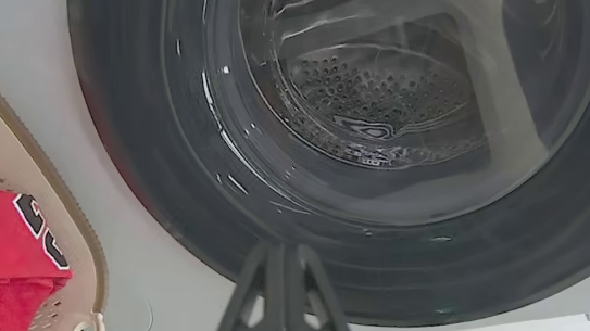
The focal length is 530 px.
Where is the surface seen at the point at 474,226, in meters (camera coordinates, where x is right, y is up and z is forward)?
(0.147, -0.051, 0.438)

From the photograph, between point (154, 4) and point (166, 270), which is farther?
point (166, 270)

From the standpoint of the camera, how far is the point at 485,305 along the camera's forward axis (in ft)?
1.42

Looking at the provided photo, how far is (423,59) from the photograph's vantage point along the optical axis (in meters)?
0.43

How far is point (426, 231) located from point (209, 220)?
7.16 inches

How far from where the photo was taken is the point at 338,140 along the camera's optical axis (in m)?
0.48

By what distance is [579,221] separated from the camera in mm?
404

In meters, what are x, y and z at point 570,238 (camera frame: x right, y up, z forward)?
(0.211, -0.056, 0.408)

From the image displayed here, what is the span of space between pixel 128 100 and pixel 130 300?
0.26 metres

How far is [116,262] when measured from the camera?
541 millimetres

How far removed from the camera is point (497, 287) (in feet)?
1.41

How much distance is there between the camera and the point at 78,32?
0.38 m

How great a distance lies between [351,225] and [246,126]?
0.12 meters

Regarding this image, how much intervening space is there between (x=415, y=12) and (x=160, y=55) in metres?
0.20

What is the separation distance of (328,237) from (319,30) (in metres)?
0.17

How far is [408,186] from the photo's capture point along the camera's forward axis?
1.548 feet

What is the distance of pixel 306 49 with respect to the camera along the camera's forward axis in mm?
444

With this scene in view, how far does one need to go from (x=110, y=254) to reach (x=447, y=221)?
326 millimetres

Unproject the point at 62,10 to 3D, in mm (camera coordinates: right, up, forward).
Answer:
(-176, 118, 405)
